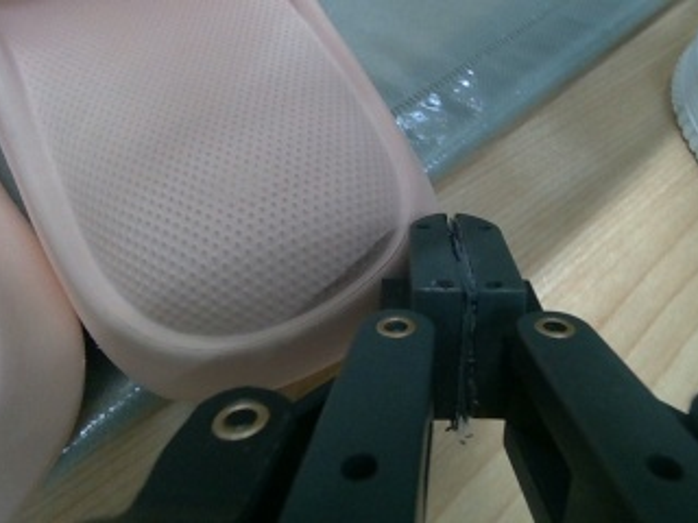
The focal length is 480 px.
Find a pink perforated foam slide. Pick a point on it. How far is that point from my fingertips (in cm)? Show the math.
Where the fingertips would meet: at (439, 241), depth ≈ 10.8 cm
Pink perforated foam slide: at (223, 186), depth ≈ 9.5 cm
Ahead = object depth - fingertip depth = 9.5 - 10.8 = -1.3 cm
Right of the fingertips ≈ -4.4 cm
Down from the fingertips ≈ -1.0 cm
Straight-line distance = sqrt(ahead^2 + right^2 + down^2) = sqrt((-1.3)^2 + (-4.4)^2 + (-1.0)^2) = 4.7 cm
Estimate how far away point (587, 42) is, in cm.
18.1
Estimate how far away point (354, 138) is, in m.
0.106
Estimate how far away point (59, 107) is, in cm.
11.4
